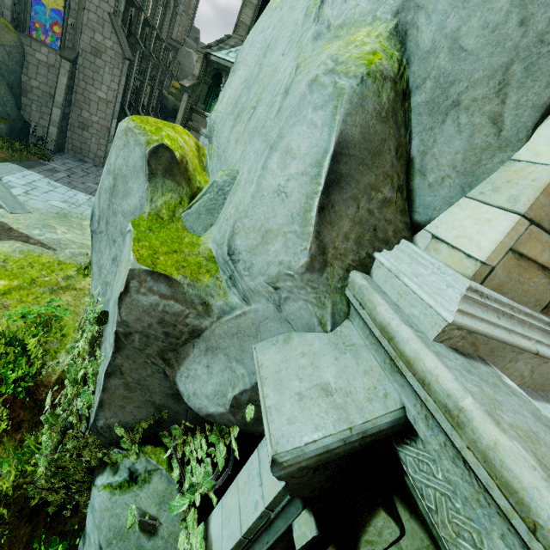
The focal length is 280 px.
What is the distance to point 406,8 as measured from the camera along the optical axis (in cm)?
210

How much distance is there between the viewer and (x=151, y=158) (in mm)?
3061

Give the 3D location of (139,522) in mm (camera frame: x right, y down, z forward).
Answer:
(-1697, 3097, 3447)

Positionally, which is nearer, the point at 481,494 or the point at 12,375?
the point at 481,494

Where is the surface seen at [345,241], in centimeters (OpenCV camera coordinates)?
(54, -26, 213)

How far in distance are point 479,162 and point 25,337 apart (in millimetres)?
7892

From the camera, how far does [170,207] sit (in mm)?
3133

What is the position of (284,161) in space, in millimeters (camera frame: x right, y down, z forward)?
(75, -941, 2273)

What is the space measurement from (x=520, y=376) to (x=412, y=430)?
1.16 metres

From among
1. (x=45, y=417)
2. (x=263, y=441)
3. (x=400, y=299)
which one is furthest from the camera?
(x=45, y=417)

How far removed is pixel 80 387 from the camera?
407 centimetres

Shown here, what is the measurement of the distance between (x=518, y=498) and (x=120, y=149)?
424 centimetres

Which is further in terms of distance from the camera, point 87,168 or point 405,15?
point 87,168

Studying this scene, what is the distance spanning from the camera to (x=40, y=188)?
1402 cm

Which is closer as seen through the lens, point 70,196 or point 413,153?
point 413,153

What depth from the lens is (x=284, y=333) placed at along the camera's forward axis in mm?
2225

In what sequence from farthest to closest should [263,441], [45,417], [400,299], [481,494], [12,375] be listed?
1. [12,375]
2. [45,417]
3. [263,441]
4. [400,299]
5. [481,494]

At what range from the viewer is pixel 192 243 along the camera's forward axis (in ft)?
9.47

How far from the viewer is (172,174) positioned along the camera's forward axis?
10.4ft

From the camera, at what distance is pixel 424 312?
1.69 meters

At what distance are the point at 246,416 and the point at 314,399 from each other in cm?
118

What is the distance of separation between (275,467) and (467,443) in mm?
914

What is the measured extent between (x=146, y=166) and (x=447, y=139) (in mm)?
2918
